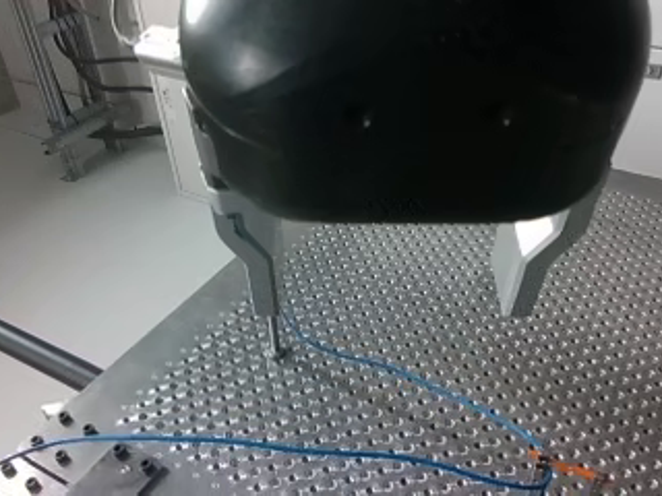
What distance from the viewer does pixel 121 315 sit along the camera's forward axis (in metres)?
1.722

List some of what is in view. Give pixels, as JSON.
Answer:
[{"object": "small orange sleeve", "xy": [582, 470]}]

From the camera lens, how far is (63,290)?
5.949ft

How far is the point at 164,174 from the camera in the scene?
7.604ft

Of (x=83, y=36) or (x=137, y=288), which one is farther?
(x=83, y=36)

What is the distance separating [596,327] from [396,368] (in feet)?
0.700

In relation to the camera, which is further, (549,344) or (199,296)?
(199,296)

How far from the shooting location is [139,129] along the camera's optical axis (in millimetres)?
2360

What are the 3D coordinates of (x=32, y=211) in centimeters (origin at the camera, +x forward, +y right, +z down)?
(215.1, -100.7, -12.1)

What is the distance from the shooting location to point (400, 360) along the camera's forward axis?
60.5 centimetres

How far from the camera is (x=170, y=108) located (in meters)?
1.973

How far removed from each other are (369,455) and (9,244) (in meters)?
1.833

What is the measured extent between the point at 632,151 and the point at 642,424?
896 millimetres

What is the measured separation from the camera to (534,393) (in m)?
0.565

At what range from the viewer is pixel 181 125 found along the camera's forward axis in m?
1.992

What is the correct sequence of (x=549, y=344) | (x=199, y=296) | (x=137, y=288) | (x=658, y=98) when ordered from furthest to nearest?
(x=137, y=288) → (x=658, y=98) → (x=199, y=296) → (x=549, y=344)

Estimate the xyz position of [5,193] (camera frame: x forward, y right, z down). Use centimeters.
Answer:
(225.7, -114.9, -19.3)

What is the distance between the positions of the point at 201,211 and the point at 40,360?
4.821 feet
